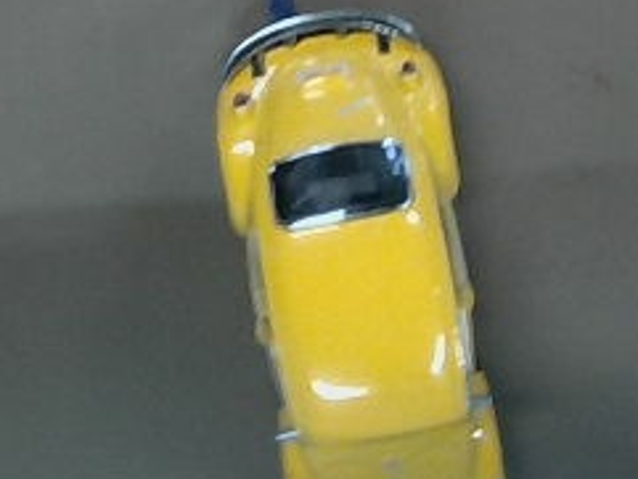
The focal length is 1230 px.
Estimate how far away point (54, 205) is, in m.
0.273
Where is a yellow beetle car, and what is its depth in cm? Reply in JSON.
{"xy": [340, 173], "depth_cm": 23.8}
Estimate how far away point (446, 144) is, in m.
0.248
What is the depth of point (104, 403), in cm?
28.7
